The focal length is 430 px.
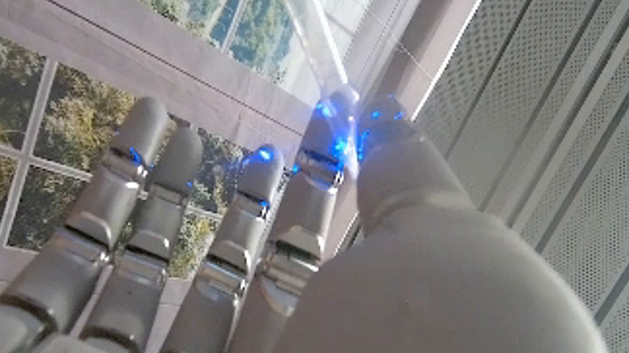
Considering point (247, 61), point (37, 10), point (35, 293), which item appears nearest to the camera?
point (35, 293)

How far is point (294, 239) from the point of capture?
0.425ft

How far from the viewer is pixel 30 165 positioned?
504 mm

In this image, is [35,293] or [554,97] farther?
[554,97]

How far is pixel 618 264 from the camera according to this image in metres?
1.142

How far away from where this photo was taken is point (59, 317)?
0.283 ft

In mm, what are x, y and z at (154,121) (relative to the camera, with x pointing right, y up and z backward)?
(-54, 17, -144)

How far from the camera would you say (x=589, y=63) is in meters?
1.366

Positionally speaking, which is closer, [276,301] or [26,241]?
[276,301]

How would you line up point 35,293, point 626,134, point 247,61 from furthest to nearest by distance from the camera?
point 626,134 → point 247,61 → point 35,293

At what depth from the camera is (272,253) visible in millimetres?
128

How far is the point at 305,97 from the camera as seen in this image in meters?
0.725

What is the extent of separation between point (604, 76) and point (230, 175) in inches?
43.77

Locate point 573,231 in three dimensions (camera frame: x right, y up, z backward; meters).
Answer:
(0.657, -0.146, -1.230)

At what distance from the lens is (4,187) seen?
49.2 cm

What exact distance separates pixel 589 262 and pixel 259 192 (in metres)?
1.257

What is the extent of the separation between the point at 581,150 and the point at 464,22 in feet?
2.178

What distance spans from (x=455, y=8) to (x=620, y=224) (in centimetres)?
71.9

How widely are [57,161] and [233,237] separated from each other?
0.491 metres

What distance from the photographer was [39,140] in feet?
1.662

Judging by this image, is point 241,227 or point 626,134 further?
point 626,134

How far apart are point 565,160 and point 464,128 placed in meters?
0.310

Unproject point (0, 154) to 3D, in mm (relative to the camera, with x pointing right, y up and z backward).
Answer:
(-377, 27, -483)
